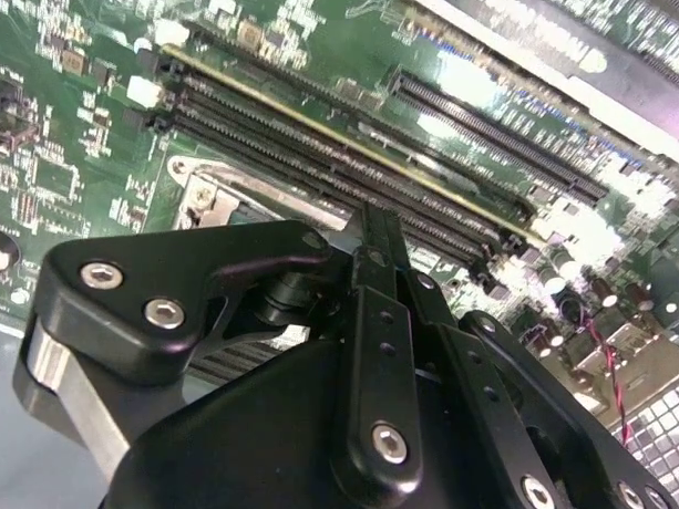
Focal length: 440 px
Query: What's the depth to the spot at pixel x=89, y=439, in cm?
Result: about 7.0 cm
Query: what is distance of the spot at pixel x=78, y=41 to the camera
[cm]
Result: about 15.1 cm
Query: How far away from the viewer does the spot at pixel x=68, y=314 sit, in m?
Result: about 0.068 m
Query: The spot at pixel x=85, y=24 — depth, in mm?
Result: about 148 mm
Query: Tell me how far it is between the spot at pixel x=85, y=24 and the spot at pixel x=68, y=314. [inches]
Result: about 5.0 in
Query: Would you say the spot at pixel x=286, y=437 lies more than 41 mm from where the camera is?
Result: yep
